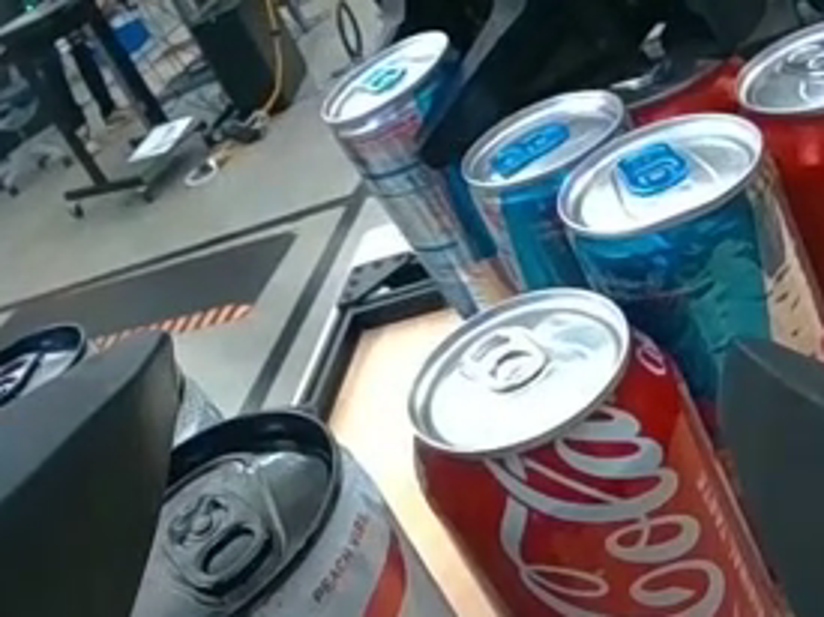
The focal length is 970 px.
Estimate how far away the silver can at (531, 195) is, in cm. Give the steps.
Physical size: about 6.0 cm
Edge pixels: (509, 281), (556, 98)
Size in pixels = sqrt((556 - 509)^2 + (281 - 98)^2) = 189 px
Distance from the camera = focal length * physical size / size in pixels = 970 * 6.0 / 189 = 30.8 cm
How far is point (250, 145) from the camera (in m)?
4.239
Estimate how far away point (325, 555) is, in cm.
15.1
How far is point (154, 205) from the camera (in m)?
4.133
